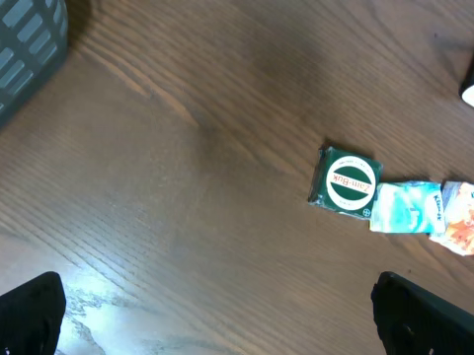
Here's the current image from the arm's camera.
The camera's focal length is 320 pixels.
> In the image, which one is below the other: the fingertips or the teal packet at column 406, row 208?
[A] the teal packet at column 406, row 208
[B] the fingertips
B
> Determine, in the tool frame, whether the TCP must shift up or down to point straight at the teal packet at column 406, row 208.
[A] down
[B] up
A
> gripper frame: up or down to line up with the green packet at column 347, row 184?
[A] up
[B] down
B
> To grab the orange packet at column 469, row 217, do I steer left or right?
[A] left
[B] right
B
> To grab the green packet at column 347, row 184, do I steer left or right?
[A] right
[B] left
A
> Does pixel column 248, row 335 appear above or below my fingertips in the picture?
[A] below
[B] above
A
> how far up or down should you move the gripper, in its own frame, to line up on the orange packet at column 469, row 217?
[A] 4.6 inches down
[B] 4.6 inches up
A
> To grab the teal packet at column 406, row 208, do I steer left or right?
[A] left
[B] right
B
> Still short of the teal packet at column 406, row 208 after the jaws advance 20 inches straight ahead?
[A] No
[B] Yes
A
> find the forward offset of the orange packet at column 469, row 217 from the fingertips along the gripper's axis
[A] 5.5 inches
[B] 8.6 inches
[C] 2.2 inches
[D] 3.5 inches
B
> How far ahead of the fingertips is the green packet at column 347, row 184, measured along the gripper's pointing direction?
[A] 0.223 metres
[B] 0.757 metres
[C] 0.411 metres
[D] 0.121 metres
A
